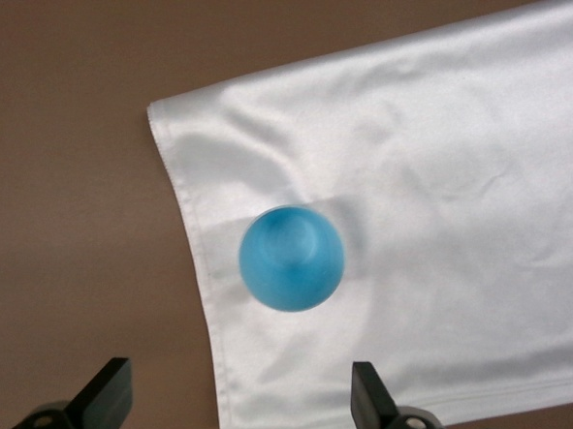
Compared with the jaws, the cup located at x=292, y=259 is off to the right.
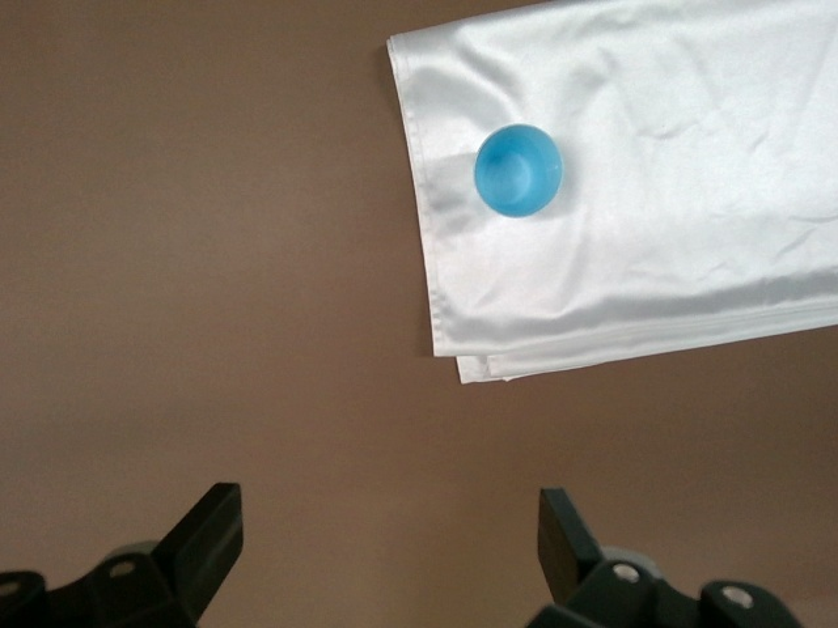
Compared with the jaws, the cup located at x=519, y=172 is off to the right.
